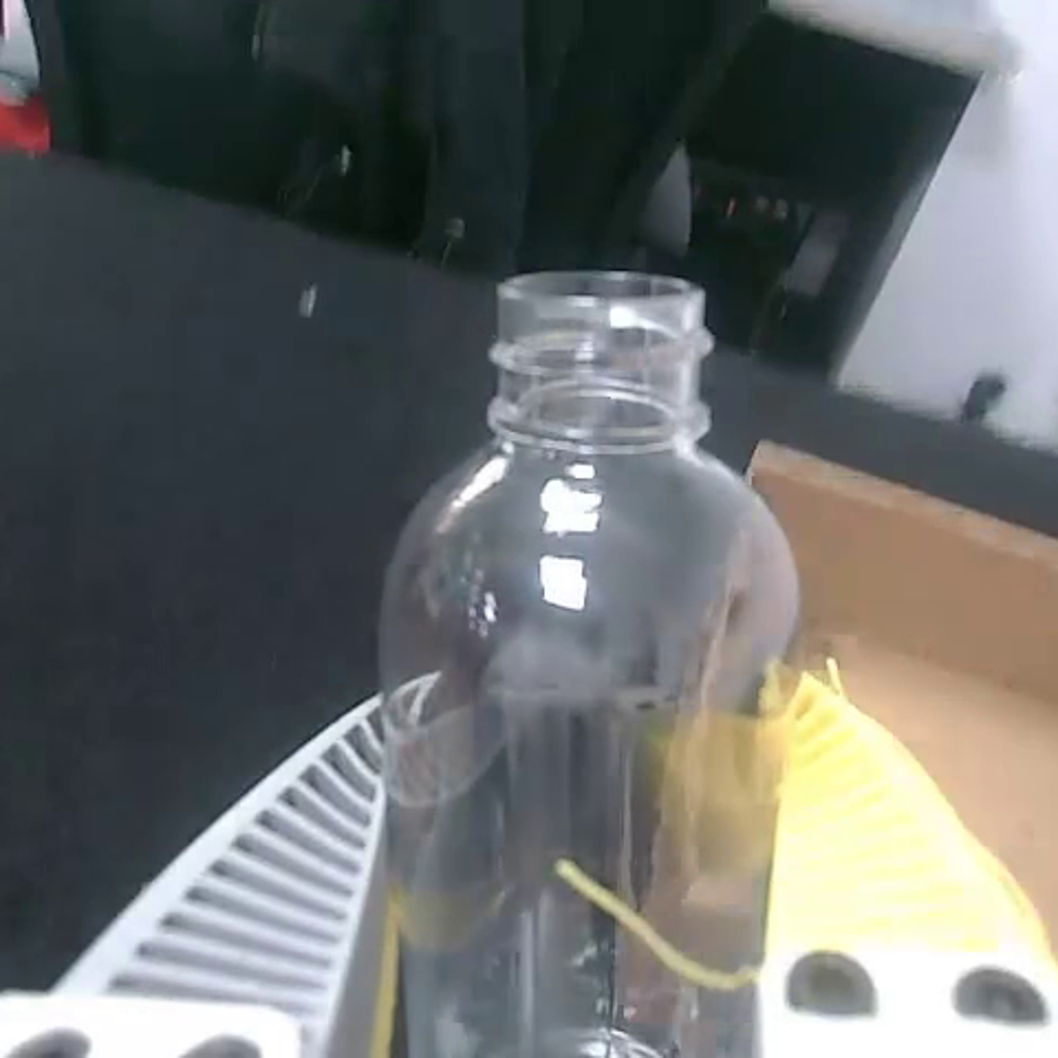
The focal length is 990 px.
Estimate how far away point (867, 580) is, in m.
0.365
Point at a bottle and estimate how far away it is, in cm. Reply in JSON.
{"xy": [589, 607], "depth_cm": 8.6}
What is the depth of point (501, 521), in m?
0.091
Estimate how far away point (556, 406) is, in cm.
8.9
